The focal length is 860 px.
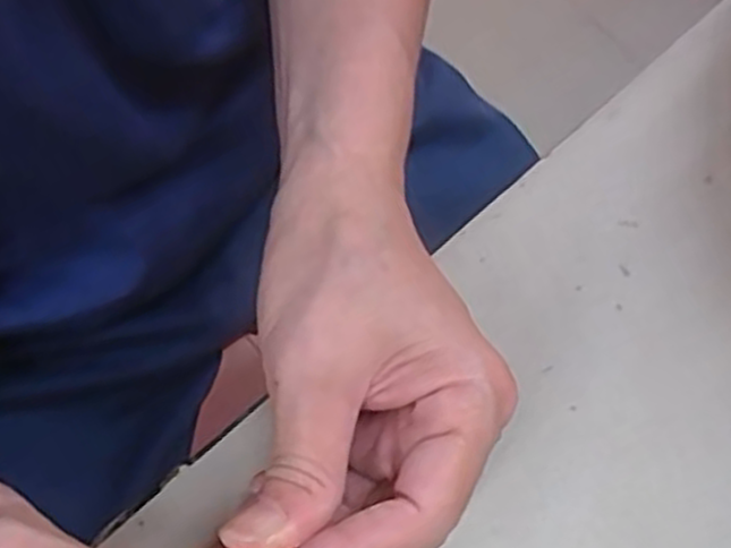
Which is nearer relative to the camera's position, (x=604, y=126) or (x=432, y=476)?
(x=432, y=476)

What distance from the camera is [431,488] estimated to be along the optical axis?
0.202 m

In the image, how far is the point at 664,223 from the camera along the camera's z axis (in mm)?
289

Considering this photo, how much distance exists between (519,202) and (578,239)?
23mm

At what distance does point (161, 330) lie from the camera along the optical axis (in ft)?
1.356

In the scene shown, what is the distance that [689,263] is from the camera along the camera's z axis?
28.5 centimetres

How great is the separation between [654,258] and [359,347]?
0.401ft

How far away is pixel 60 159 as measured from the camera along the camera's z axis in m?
0.297

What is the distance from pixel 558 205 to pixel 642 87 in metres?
0.052

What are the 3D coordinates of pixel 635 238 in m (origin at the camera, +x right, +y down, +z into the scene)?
(0.090, -0.011, 0.287)

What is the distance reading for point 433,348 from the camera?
0.708 feet

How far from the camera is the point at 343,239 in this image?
0.225 metres

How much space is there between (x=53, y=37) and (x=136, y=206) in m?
0.103

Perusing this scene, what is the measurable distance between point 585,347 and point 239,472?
117 mm

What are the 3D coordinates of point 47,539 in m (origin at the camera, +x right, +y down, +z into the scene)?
(-0.076, 0.064, 0.200)

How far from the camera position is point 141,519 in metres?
0.257

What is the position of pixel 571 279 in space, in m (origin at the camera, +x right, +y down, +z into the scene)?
(0.068, 0.002, 0.283)

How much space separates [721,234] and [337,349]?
151 millimetres

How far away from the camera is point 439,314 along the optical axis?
0.223 m
